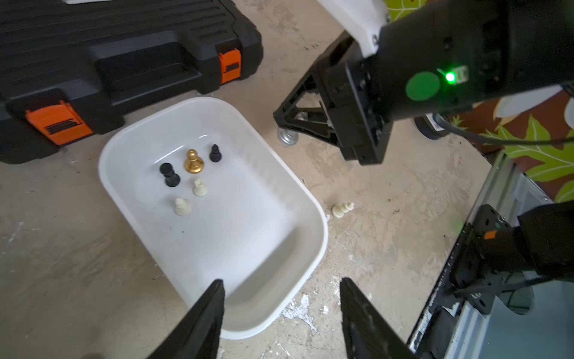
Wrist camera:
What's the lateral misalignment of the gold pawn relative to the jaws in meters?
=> 0.124 to the left
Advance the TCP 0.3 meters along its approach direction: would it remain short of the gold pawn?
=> No.
